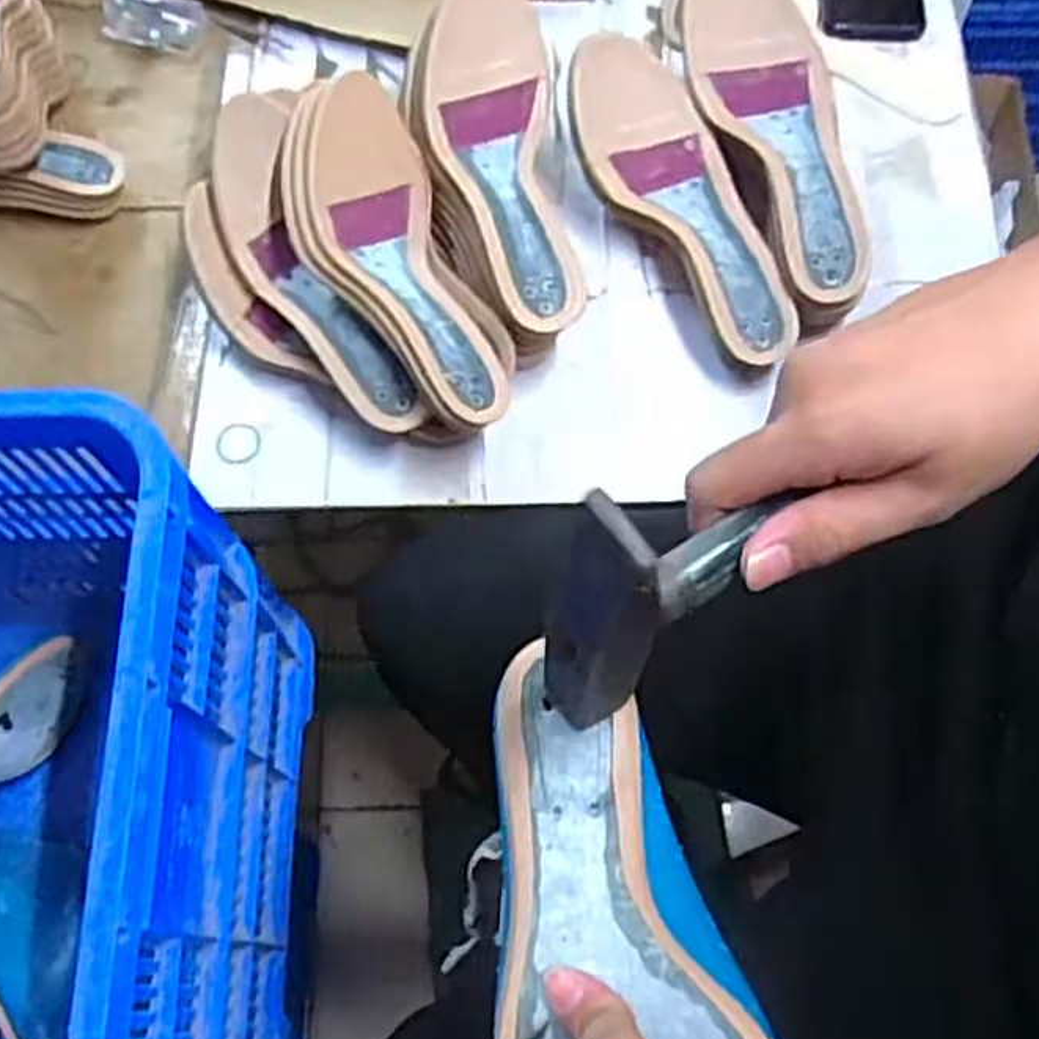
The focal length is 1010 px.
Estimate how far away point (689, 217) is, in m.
0.62
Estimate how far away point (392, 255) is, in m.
0.60
